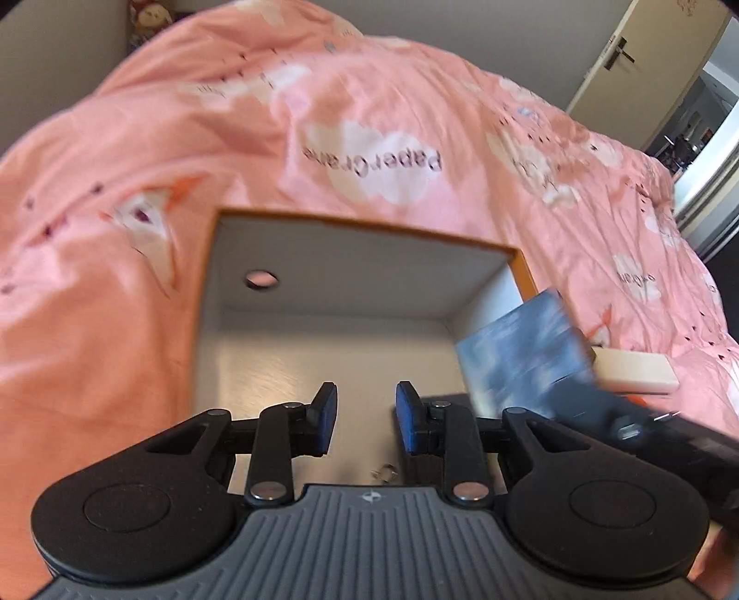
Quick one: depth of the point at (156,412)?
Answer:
Approximately 184 mm.
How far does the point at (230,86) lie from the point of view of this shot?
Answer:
Approximately 441 mm.
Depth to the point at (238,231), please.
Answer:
Approximately 193 mm.
